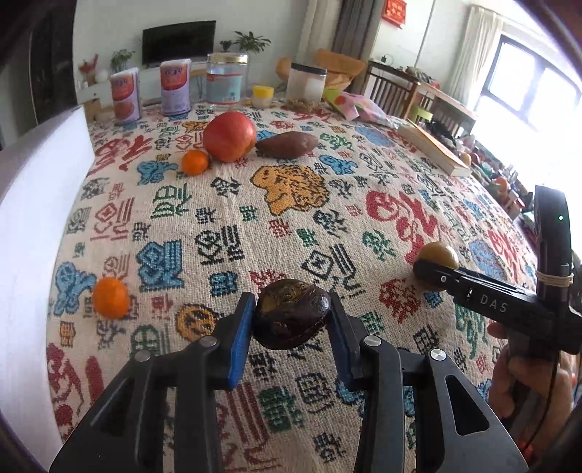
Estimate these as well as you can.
Would you say the spot at pixel (409, 410) is behind the spot at pixel (340, 130), depth-wise, from the camera's view? Yes or no? Answer: No.
Would you say the dark brown fruit at (291, 313) is behind the spot at pixel (251, 365), depth-wise, from the camera's view? Yes or no? Answer: No.
Would you say the spot at pixel (402, 221) is behind the spot at pixel (207, 114), depth-wise, from the camera's view? Yes or no? Answer: No.
Would you say the spot at pixel (286, 426) is behind the spot at pixel (216, 131), depth-wise, from the camera's view? Yes or no? Answer: No.
Kindly provide the distance between the spot at pixel (340, 130) and the dark brown fruit at (291, 313). Give it in inches. Answer: Straight line: 16.9 inches.
